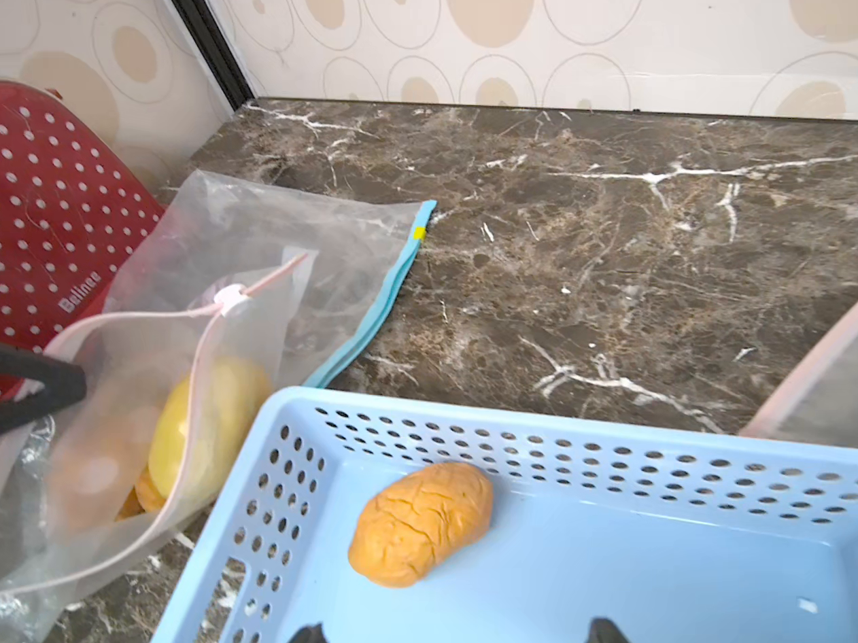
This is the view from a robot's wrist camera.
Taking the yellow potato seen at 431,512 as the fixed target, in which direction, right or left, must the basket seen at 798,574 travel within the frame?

Left.

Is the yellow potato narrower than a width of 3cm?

No.

